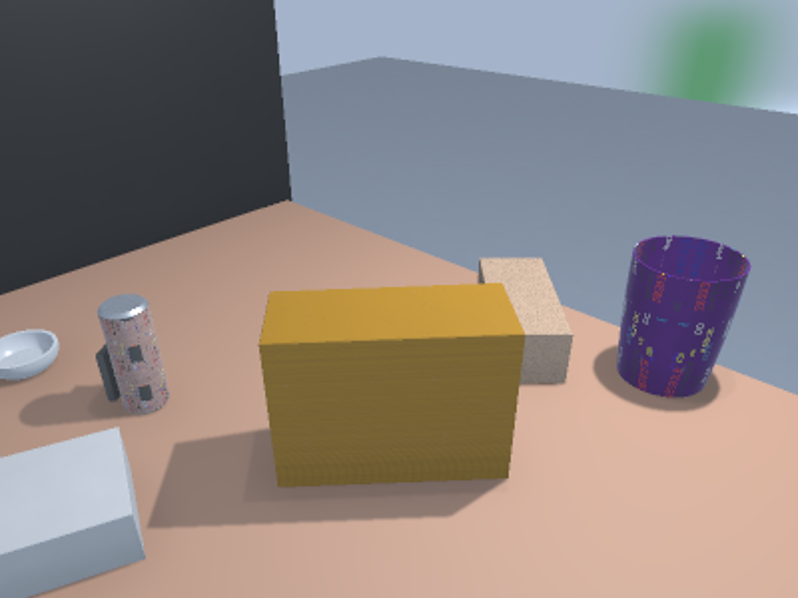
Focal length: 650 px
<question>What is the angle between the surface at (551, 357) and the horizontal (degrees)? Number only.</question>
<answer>90</answer>
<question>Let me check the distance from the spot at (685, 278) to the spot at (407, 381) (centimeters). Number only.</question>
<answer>41.4</answer>
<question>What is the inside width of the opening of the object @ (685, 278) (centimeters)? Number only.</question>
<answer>11.4</answer>
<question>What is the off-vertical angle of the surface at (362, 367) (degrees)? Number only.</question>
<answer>0</answer>
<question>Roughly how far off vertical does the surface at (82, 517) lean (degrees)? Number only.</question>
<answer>89</answer>
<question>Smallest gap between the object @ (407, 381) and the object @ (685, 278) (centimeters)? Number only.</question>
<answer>17.6</answer>
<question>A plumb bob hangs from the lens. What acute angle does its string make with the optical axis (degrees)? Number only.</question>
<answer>61</answer>
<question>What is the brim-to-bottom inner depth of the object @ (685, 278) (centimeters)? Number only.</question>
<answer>15.2</answer>
